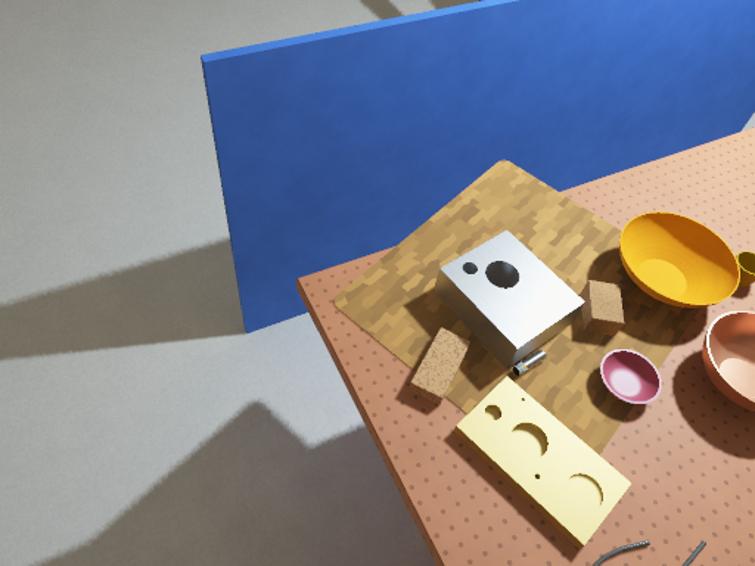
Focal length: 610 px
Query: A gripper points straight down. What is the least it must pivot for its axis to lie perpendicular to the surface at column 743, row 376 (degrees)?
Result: 0 deg
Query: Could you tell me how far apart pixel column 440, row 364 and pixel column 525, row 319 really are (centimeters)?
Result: 12.9 centimetres
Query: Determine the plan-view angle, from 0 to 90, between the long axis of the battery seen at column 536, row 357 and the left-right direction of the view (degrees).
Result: 35 deg
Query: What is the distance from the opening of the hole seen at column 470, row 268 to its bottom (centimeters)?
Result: 2.1 centimetres
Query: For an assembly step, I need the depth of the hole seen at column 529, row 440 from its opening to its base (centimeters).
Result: 1.0 centimetres
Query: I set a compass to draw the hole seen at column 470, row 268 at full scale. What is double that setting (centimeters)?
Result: 2.2 centimetres
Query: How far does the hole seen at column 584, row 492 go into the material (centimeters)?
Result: 0.4 centimetres
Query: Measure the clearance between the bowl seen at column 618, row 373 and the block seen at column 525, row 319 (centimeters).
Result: 6.6 centimetres
